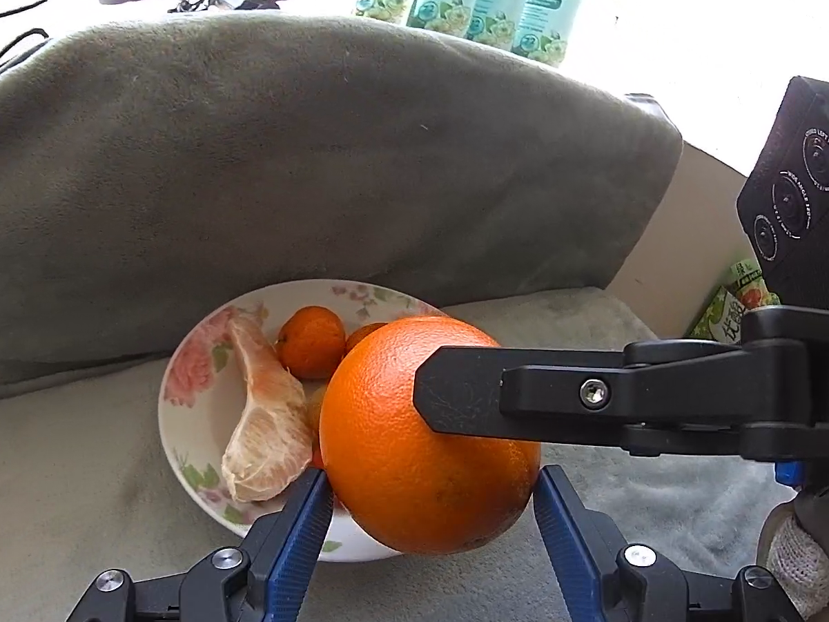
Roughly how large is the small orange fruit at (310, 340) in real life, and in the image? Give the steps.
Physical span ≈ 4.0 cm
Endpoints: (310, 306), (310, 379)
Apparent span = 379 - 306 = 73 px
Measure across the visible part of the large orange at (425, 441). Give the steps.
Physical span ≈ 6.4 cm
Endpoints: (378, 329), (470, 549)
Apparent span = sqrt((470 - 378)^2 + (549 - 329)^2) = 238 px
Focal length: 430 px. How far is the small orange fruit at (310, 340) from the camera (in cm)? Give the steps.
Depth = focal length * physical span / apparent span = 430 * 4.0 / 73 = 23.6 cm
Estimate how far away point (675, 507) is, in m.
0.224
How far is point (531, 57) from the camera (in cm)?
37.5
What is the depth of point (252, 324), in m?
0.215
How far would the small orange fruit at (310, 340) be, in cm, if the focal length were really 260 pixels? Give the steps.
Depth = focal length * physical span / apparent span = 260 * 4.0 / 73 = 14.2 cm
